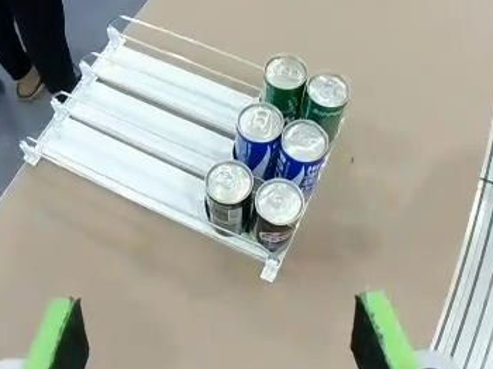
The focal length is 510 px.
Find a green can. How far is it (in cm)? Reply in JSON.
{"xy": [326, 99], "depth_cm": 56.3}
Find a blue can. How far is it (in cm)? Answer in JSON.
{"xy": [261, 121], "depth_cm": 54.9}
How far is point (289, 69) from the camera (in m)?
0.584
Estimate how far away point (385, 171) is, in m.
0.678
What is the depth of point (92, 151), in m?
0.683
